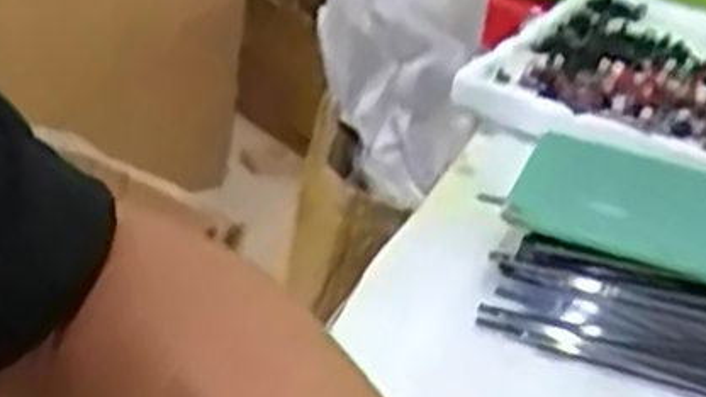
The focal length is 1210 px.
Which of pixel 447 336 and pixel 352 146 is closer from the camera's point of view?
pixel 447 336

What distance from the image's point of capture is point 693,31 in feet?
2.591

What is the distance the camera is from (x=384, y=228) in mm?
757

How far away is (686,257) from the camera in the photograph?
1.601 ft

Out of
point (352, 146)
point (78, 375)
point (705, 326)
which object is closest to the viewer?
point (78, 375)

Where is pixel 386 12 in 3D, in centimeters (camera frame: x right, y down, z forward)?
(2.5, -14.0, 91.8)

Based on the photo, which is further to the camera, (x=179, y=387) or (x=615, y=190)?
(x=615, y=190)

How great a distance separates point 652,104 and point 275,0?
85.70 inches

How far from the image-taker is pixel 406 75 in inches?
34.20

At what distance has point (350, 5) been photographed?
88.9 cm

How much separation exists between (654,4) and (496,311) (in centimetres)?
42.3

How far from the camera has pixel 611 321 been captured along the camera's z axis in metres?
0.481

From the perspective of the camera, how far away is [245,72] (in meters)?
2.820

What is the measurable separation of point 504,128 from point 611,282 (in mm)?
200

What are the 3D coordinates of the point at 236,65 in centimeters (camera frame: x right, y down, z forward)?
(-26.9, -30.8, 282.1)

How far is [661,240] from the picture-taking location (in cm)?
49.6

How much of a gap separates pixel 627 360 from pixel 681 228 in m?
0.063

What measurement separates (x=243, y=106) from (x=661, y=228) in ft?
7.682

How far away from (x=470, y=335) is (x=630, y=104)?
0.245m

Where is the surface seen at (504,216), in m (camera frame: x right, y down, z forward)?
(0.065, 0.008, 0.517)

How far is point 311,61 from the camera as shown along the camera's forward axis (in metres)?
2.717

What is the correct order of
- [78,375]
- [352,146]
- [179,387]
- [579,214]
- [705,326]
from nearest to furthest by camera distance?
[179,387], [78,375], [705,326], [579,214], [352,146]
